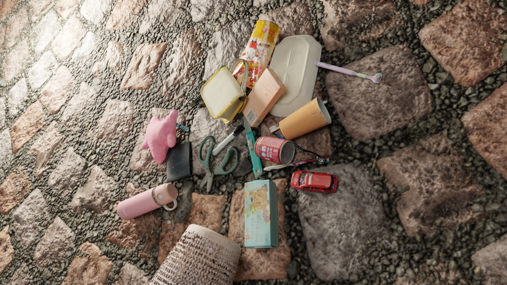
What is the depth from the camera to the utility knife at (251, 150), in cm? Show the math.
Opposite edges: (244, 115), (256, 179)
Actual size parallel to the image plane ≈ 18.8 cm
Apparent size = √((256 - 244)² + (179 - 115)²) = 65 px
Focal length ≈ 360 px
Depth = focal length · actual size / apparent size = 360 · 18.8 / 65 = 104.1 cm
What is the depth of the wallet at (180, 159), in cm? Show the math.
Opposite edges: (178, 143), (179, 179)
Actual size parallel to the image plane ≈ 11.4 cm
Apparent size = √((179 - 178)² + (179 - 143)²) = 36 px
Depth = focal length · actual size / apparent size = 360 · 11.4 / 36 = 114.0 cm
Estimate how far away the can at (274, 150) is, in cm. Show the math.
Opposite edges: (254, 145), (294, 154)
Actual size parallel to the image plane ≈ 11.1 cm
Apparent size = √((294 - 254)² + (154 - 145)²) = 41 px
Depth = focal length · actual size / apparent size = 360 · 11.1 / 41 = 97.5 cm
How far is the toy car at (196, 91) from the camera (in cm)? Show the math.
Opposite edges: (205, 80), (185, 102)
Actual size parallel to the image plane ≈ 9.9 cm
Apparent size = √((205 - 185)² + (102 - 80)²) = 30 px
Depth = focal length · actual size / apparent size = 360 · 9.9 / 30 = 118.8 cm
